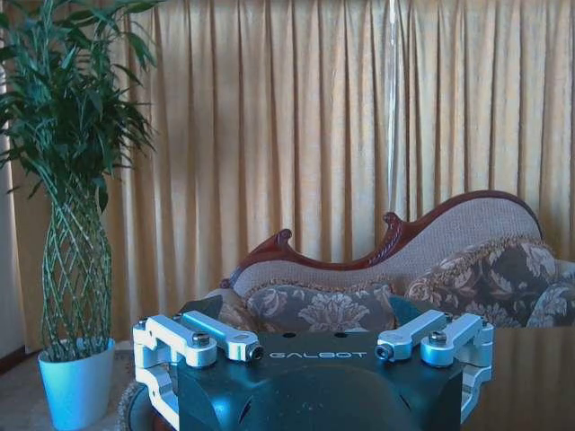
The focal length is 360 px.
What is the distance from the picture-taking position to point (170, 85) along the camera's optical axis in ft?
7.59

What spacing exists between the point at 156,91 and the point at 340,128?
4.059ft

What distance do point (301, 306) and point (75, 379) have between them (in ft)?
3.63

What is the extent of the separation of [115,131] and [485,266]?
1.85 meters

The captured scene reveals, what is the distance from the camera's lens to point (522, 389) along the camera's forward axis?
46.7cm

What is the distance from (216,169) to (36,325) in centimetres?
155.4

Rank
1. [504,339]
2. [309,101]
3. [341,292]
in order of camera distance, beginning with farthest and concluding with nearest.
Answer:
[309,101]
[341,292]
[504,339]

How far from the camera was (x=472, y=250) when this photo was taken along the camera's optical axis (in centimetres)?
164.5

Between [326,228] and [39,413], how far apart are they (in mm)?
1883

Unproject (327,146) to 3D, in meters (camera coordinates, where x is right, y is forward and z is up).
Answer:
(0.257, 2.351, 0.488)

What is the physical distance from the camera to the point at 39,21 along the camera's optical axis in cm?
153.6

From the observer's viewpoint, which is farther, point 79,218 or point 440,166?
point 440,166

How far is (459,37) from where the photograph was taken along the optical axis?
2351mm

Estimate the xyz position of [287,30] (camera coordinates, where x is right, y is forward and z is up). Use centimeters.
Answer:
(-1.1, 230.3, 124.6)

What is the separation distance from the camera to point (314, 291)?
1632 millimetres

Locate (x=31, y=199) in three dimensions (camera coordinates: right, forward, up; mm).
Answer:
(-1697, 2318, 135)

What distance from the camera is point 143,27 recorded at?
2.28 m

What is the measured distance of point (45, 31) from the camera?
1.56 m

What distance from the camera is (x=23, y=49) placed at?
1.50m

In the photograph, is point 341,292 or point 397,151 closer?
point 341,292

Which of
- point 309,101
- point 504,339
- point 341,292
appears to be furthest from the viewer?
point 309,101

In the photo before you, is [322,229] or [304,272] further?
[322,229]

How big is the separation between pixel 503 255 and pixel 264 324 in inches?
44.00
